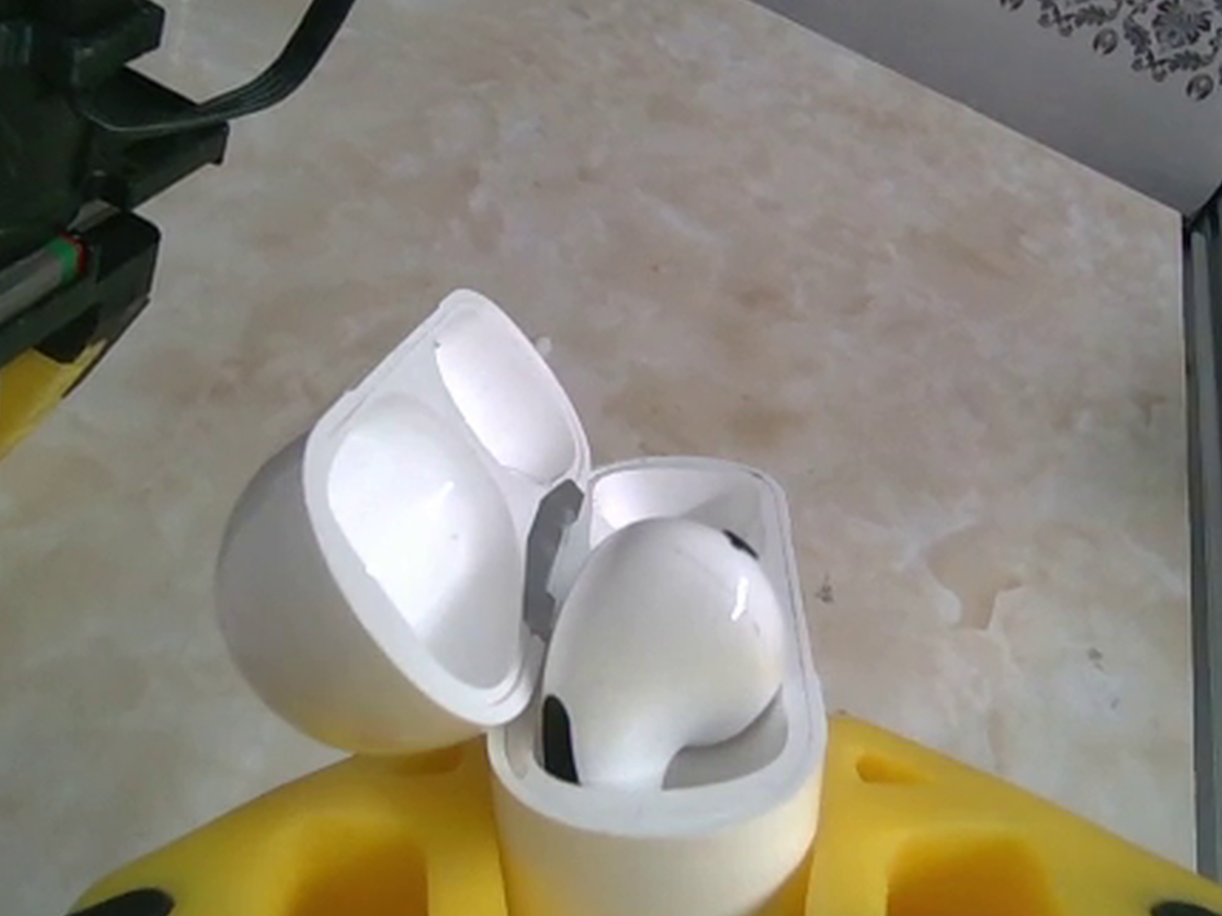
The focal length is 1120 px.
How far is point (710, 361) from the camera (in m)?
0.376
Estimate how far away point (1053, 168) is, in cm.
59.4
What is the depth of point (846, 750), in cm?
7.8
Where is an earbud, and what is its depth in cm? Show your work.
Position in the image: (664, 645)
Edge pixels: (663, 520), (663, 772)
Size in pixels = 772 − 520 = 252 px
Actual size ≈ 1.5 cm
Distance from the camera = focal length × actual size ÷ size in pixels = 1120 × 1.5 ÷ 252 = 6.7 cm
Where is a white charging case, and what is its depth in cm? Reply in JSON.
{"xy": [406, 548], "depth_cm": 7.0}
